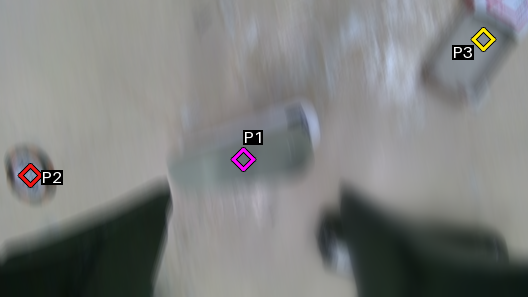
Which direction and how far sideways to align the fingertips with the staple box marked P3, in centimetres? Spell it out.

Right by fifteen centimetres

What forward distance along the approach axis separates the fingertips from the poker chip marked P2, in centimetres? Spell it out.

Six centimetres

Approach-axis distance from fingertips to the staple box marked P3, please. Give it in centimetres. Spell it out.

Ten centimetres

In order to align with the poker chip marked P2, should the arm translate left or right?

Left

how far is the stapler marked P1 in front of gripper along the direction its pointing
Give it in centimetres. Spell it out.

Two centimetres

